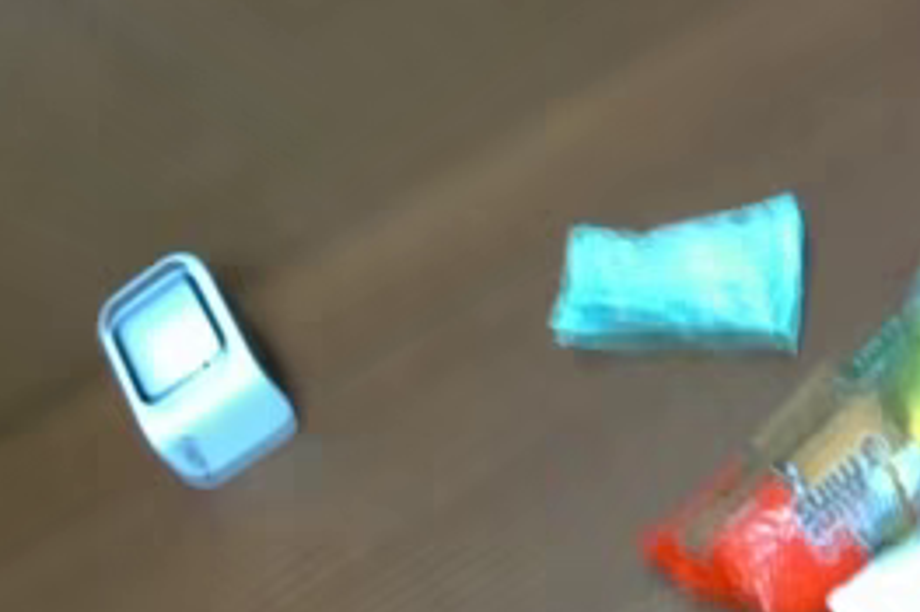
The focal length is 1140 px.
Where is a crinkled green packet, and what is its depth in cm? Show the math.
Position in the image: (690, 285)
Edge pixels: (569, 269), (800, 272)
Size in pixels = √((800 - 569)² + (272 - 269)²) = 231 px
True size ≈ 12.4 cm
Distance from the camera = focal length × true size / size in pixels = 1140 × 12.4 / 231 = 61.2 cm
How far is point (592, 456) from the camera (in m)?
0.625
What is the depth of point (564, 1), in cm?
75.0
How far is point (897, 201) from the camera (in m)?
0.606
